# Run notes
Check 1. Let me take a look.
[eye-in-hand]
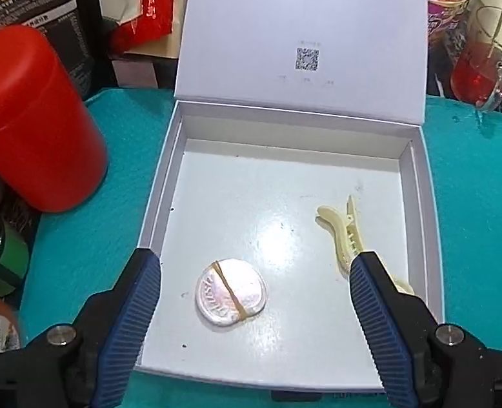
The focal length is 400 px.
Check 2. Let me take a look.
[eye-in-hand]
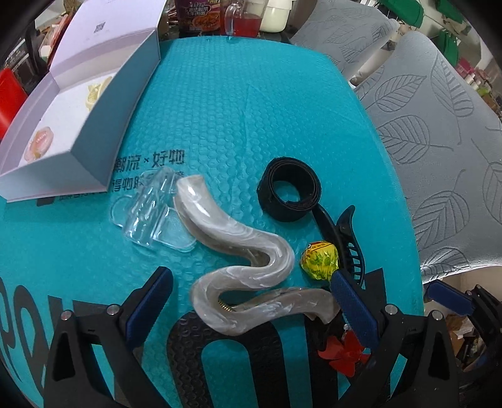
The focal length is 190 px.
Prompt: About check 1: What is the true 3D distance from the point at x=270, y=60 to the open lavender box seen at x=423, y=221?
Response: The real-world distance between the point at x=270, y=60 and the open lavender box seen at x=423, y=221 is approximately 0.189 m.

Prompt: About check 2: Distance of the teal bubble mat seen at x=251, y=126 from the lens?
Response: The camera is separated from the teal bubble mat seen at x=251, y=126 by 0.169 m.

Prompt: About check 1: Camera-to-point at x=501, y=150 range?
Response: Judging by eye, the point at x=501, y=150 is 0.378 m from the camera.

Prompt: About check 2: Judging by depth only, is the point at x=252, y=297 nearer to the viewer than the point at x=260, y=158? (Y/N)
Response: Y

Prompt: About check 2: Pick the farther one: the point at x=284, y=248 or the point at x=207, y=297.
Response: Out of the point at x=284, y=248 and the point at x=207, y=297, the one further from the camera is the point at x=284, y=248.

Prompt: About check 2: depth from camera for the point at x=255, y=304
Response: The z-distance from the camera to the point at x=255, y=304 is 0.089 m.

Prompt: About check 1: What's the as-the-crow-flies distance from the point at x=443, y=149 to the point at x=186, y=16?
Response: The distance from the point at x=443, y=149 to the point at x=186, y=16 is 0.290 m.

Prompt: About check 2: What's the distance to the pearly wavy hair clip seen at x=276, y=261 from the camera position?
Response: Relative to the camera, the pearly wavy hair clip seen at x=276, y=261 sits at a depth of 0.097 m.

